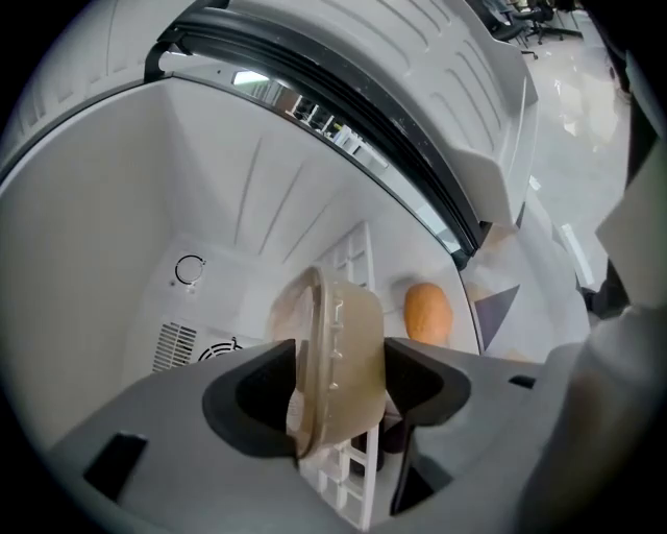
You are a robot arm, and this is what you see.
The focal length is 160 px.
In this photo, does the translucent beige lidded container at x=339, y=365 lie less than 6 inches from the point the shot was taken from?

yes

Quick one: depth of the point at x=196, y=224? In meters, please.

around 0.175 meters

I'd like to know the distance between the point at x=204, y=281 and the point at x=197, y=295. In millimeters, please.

around 23 millimeters

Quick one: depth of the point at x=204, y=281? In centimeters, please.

around 18.6 centimeters

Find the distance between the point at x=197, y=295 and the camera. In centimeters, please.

around 17.4 centimeters

